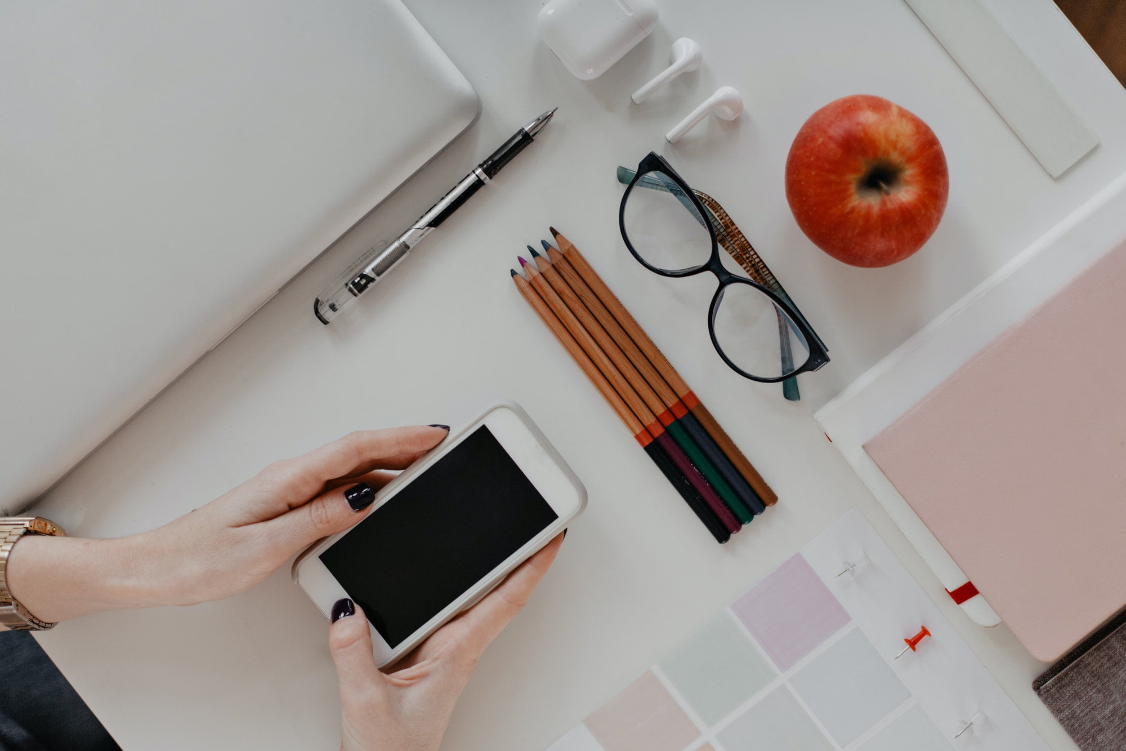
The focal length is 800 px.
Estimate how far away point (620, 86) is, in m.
0.401
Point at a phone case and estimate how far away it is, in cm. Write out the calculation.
Pixel: (424, 467)
Edge pixels: (303, 589), (548, 442)
Apparent size = sqrt((548 - 303)^2 + (589 - 442)^2) = 286 px
True size ≈ 13.6 cm
Depth = focal length * true size / apparent size = 800 * 13.6 / 286 = 38.0 cm
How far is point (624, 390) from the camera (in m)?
0.395
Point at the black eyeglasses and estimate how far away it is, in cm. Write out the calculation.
Pixel: (737, 299)
Edge pixels: (625, 168), (800, 371)
Apparent size = sqrt((800 - 625)^2 + (371 - 168)^2) = 268 px
True size ≈ 13.4 cm
Depth = focal length * true size / apparent size = 800 * 13.4 / 268 = 40.0 cm
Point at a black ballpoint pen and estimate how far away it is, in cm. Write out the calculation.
Pixel: (421, 227)
Edge pixels: (317, 315), (556, 107)
Apparent size = sqrt((556 - 317)^2 + (315 - 107)^2) = 317 px
True size ≈ 15.6 cm
Depth = focal length * true size / apparent size = 800 * 15.6 / 317 = 39.4 cm
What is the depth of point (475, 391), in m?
0.409
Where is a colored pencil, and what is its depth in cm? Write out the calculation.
Pixel: (664, 369)
Edge pixels: (552, 227), (772, 504)
Apparent size = sqrt((772 - 552)^2 + (504 - 227)^2) = 354 px
True size ≈ 17.7 cm
Depth = focal length * true size / apparent size = 800 * 17.7 / 354 = 40.0 cm
